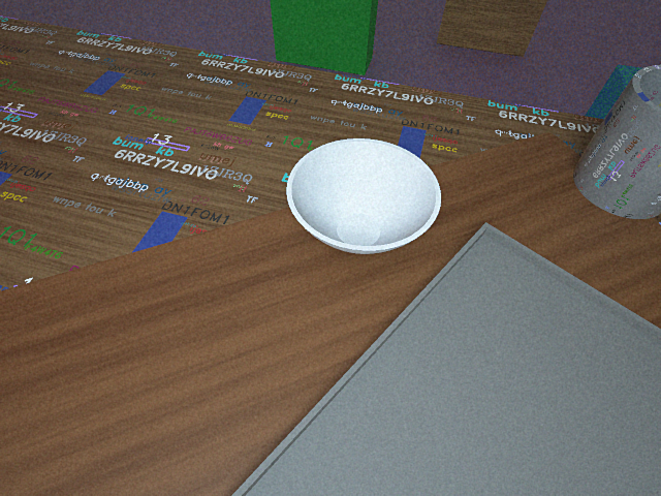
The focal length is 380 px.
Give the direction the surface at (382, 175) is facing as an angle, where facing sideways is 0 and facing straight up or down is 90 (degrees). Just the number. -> 35
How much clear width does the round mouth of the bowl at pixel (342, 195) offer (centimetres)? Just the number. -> 9.5
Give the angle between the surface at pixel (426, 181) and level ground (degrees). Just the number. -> 63
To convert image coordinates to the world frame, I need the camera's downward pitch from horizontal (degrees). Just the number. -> 54
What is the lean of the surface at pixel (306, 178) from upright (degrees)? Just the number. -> 30
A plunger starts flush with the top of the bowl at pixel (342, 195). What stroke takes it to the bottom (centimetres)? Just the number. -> 4.5
